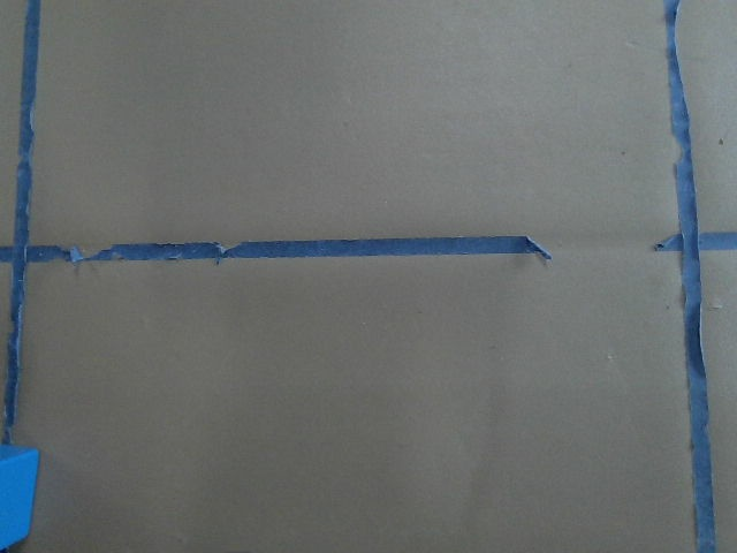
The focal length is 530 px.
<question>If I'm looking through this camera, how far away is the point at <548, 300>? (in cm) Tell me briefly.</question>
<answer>About 30.2 centimetres.</answer>
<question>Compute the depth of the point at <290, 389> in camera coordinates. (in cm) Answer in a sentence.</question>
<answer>It's about 30.7 centimetres away.</answer>
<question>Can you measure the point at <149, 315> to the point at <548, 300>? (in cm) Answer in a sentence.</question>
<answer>My estimate is 23.3 centimetres.</answer>
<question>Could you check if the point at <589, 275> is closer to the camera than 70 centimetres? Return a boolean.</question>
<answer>true</answer>
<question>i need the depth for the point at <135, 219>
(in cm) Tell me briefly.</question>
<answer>32.3 centimetres, roughly.</answer>
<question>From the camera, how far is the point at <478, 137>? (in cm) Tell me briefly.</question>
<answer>31.4 centimetres, roughly.</answer>
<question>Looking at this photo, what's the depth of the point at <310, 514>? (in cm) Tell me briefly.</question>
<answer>Looks like 29.9 centimetres.</answer>
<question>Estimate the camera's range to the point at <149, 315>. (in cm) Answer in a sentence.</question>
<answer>It's roughly 31.7 centimetres from the lens.</answer>
